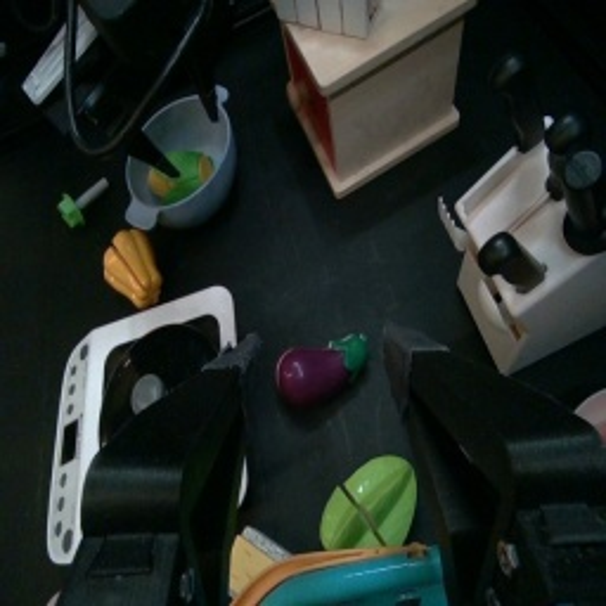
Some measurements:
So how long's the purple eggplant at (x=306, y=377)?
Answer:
3.0 inches
